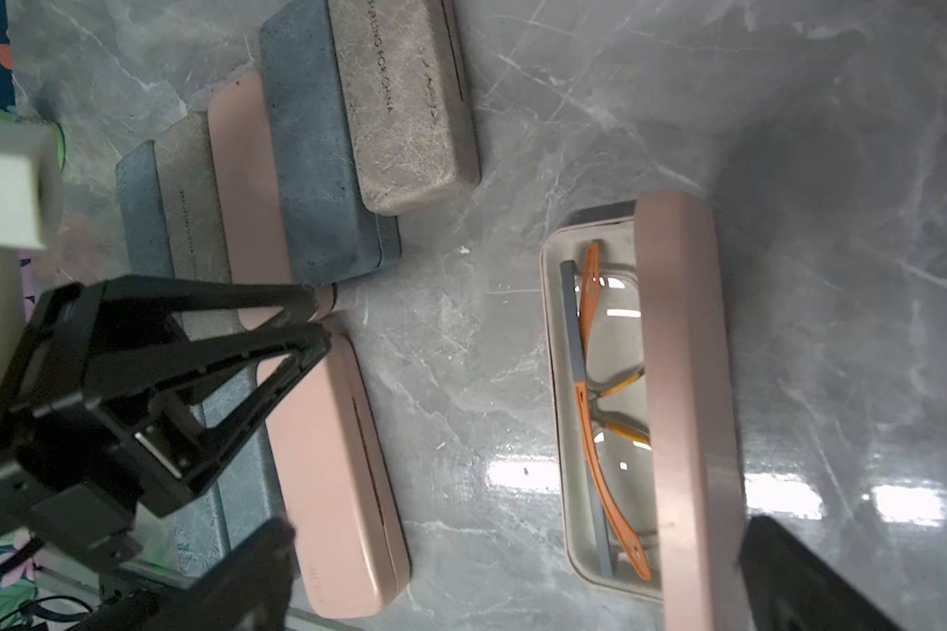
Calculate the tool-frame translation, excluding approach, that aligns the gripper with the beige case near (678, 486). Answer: 2.1 inches to the right, then 0.9 inches down
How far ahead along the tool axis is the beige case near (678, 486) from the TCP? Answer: 1.4 inches
